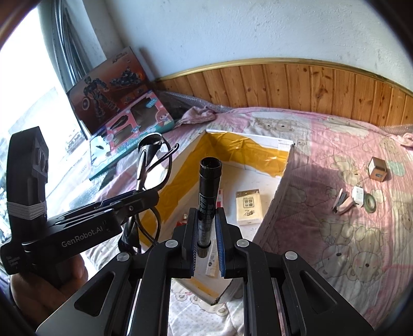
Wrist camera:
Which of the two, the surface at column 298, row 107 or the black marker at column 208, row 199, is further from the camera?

the surface at column 298, row 107

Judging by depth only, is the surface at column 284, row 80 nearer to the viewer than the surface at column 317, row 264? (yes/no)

no

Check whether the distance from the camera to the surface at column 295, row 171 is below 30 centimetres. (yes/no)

no

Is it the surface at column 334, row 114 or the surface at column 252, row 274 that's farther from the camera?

the surface at column 334, row 114

